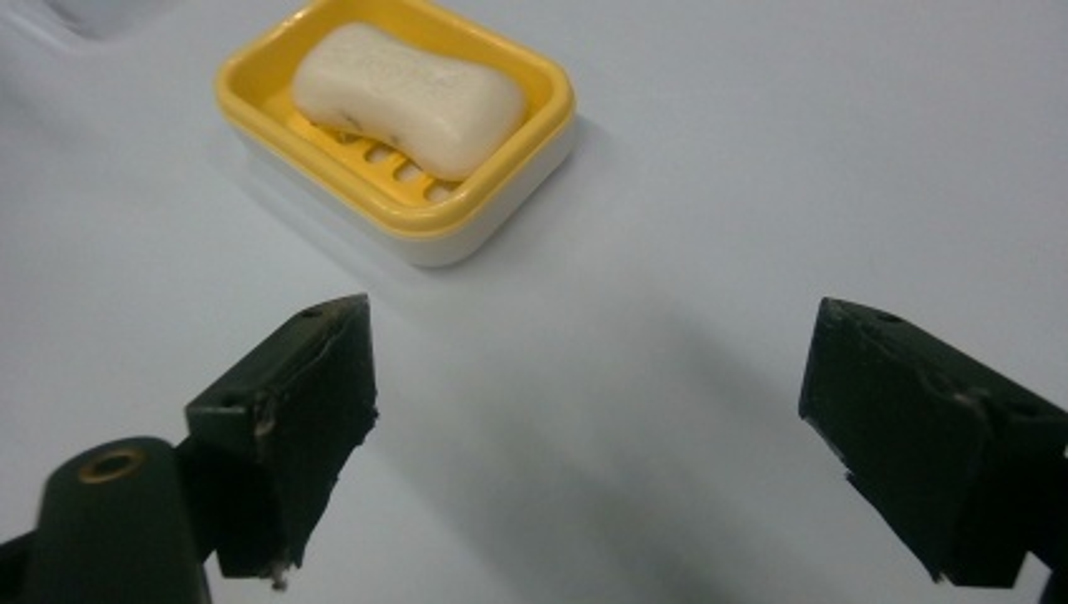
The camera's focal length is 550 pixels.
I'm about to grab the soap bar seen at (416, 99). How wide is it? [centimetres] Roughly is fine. 4 cm
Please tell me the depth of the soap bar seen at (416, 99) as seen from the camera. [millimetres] 199 mm
